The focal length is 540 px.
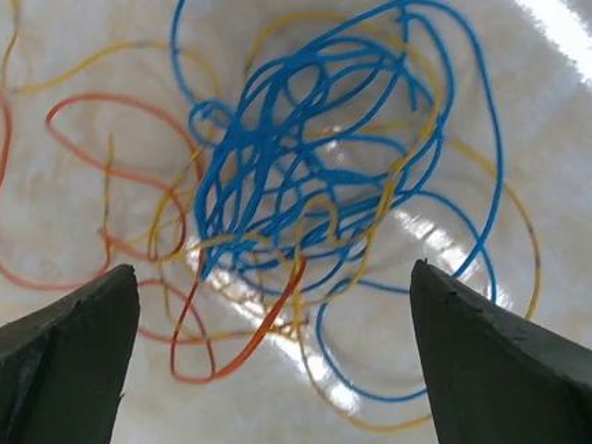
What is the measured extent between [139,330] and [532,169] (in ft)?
0.60

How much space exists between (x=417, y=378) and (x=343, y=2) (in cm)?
15.5

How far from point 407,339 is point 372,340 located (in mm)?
15

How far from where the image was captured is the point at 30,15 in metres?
0.21

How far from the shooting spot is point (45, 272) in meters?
0.26

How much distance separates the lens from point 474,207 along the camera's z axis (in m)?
0.20

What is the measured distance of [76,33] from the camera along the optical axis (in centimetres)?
21.0

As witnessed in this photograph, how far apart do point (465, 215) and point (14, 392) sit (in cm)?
16.4

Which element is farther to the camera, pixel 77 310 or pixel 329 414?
pixel 329 414

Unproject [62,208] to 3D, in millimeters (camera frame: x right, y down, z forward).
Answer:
(-105, -6, 240)

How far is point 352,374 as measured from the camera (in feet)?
0.78

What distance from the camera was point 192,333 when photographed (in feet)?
0.81

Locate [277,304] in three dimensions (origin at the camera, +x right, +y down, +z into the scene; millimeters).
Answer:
(-8, 35, 232)

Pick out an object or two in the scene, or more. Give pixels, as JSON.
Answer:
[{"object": "cables", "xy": [303, 162]}]

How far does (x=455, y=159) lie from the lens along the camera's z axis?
195 millimetres

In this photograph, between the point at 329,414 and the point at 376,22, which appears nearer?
the point at 376,22

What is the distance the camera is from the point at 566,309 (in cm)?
20.6

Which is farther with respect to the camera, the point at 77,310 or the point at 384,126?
the point at 384,126
